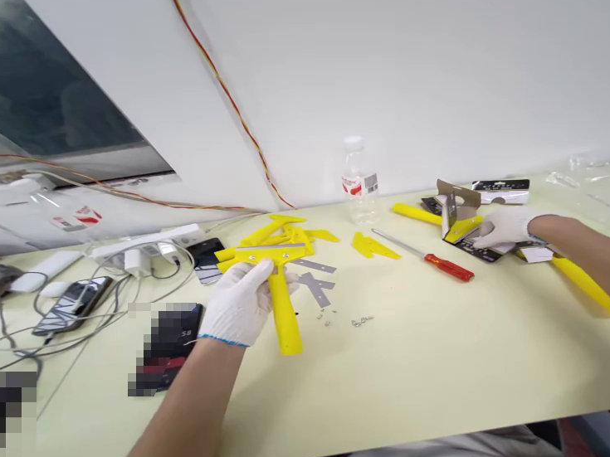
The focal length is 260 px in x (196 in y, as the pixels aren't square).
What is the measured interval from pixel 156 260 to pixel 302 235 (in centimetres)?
31.6

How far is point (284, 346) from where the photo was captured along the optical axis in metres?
0.315

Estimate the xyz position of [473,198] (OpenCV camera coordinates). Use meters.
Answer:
(0.368, -0.088, 0.537)

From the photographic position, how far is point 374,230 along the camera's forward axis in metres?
0.552

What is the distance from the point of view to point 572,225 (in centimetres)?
28.6

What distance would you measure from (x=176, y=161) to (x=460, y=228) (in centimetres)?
60.1

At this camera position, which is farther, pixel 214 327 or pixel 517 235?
pixel 517 235

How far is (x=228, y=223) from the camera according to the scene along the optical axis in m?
0.686

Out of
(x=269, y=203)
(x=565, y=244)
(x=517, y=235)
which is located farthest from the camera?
(x=269, y=203)

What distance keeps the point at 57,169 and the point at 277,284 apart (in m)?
0.705

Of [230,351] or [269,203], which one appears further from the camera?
[269,203]

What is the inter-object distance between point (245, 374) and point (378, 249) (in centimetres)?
34.3

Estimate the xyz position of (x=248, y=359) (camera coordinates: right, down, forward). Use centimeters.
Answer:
(-7.8, 24.2, 35.7)

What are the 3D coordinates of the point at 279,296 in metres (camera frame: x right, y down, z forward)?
(-0.032, 0.120, 0.346)

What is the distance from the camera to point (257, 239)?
559 millimetres

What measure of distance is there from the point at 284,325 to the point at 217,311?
3.25 inches

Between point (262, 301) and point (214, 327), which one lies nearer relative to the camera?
point (214, 327)

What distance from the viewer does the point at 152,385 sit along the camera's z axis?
35.7 cm

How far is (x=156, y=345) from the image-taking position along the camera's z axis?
0.429m

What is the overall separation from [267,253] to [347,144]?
27.8 cm

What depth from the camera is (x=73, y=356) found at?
44.9 centimetres

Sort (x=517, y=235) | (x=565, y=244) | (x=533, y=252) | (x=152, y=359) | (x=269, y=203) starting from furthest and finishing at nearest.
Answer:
(x=269, y=203)
(x=152, y=359)
(x=533, y=252)
(x=517, y=235)
(x=565, y=244)

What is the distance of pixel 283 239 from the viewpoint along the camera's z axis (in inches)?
22.45
